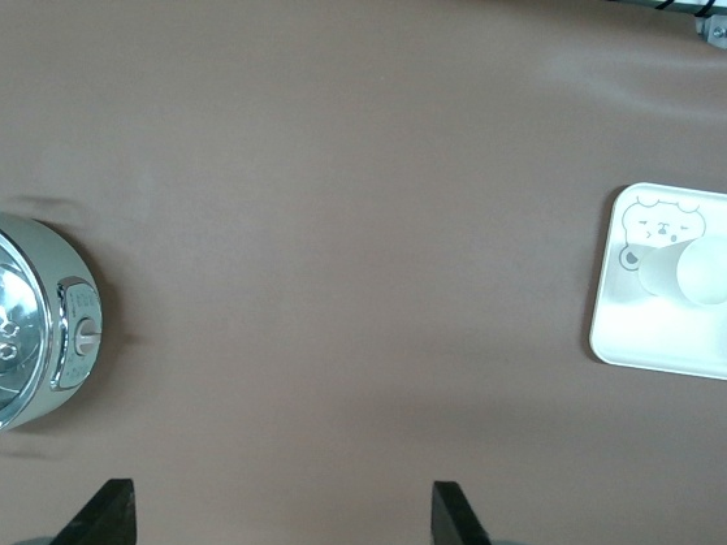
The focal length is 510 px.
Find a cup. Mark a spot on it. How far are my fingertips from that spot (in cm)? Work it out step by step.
Where the fingertips would meet: at (283, 508), depth ~ 16.4 cm
Cup: at (682, 272), depth ~ 52.5 cm
Forward = object depth - fingertip depth = 52.5 - 16.4 = 36.1 cm
Right of the fingertips ~ 39.7 cm
Down from the fingertips ~ -11.0 cm
Straight-line distance = sqrt(forward**2 + right**2 + down**2) = sqrt(36.1**2 + 39.7**2 + (-11.0)**2) = 54.8 cm
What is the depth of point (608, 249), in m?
0.607
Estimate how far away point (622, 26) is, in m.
0.593
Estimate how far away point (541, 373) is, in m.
0.625
